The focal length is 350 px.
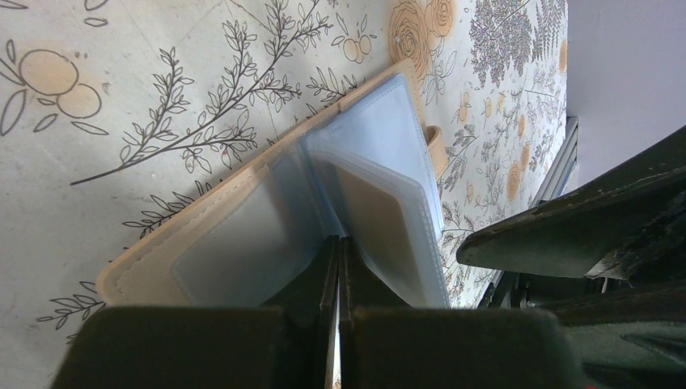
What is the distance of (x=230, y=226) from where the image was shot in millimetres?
112

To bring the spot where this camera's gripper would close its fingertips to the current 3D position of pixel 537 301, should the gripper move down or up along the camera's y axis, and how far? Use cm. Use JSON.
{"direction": "down", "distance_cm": 8.7}

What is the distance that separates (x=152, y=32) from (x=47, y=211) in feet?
0.168

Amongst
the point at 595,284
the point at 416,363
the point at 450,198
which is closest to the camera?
the point at 416,363

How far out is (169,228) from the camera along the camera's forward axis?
0.099 metres

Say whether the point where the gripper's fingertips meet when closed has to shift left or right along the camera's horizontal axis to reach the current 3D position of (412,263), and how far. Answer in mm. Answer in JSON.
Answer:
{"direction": "right", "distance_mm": 21}

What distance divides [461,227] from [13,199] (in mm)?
242

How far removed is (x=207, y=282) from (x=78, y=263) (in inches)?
1.30

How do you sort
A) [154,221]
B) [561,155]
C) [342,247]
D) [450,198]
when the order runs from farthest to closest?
[561,155]
[450,198]
[342,247]
[154,221]

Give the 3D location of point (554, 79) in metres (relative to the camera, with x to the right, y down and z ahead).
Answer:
(0.254, -0.144, 0.416)

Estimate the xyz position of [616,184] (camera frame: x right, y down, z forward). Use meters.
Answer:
(0.085, -0.004, 0.108)

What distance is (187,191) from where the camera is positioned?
0.103 metres

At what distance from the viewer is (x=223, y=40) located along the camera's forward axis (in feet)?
0.346

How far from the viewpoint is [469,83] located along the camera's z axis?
0.784 ft

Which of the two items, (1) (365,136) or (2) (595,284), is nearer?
(1) (365,136)

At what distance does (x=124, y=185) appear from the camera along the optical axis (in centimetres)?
9.0

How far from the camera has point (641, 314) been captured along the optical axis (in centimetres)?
8.4

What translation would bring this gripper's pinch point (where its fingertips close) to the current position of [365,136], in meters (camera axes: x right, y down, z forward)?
(0.011, -0.045, 0.001)

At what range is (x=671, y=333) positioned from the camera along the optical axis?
0.085m

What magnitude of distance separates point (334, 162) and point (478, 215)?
0.202 meters

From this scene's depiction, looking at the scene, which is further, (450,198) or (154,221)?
(450,198)

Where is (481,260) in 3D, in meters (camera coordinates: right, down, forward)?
(0.050, 0.023, 0.128)

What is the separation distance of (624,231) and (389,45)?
123 mm

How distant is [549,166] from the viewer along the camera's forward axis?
457mm

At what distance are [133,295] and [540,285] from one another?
37.7 centimetres

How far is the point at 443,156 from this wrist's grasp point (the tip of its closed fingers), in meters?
0.102

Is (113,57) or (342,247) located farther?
(342,247)
